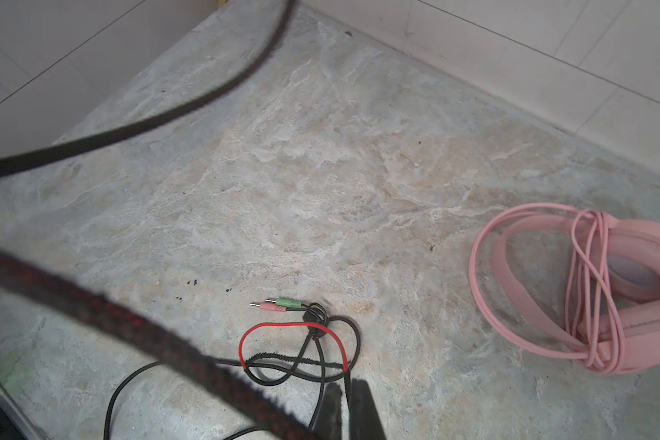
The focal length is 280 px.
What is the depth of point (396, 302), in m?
0.358
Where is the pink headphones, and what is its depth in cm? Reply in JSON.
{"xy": [635, 258], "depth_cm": 29.5}
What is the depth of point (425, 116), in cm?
46.3
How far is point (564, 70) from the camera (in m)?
0.413
